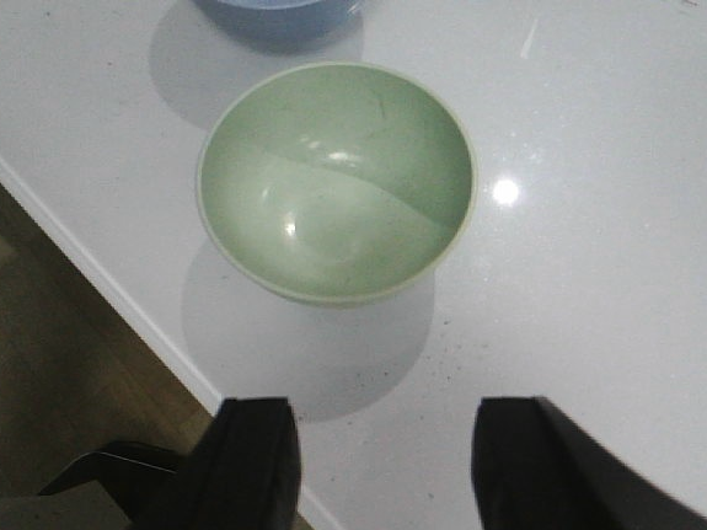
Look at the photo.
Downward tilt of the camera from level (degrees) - 66 degrees
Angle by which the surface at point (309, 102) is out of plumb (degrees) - 27 degrees
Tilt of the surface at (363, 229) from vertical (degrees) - 81 degrees
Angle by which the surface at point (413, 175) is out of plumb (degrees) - 44 degrees
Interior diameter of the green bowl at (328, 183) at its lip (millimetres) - 122 mm
